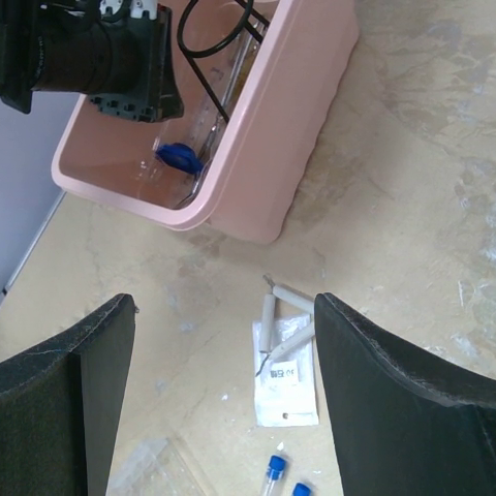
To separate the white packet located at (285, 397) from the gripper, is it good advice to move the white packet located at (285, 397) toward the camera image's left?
no

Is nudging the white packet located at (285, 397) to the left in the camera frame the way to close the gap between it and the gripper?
yes

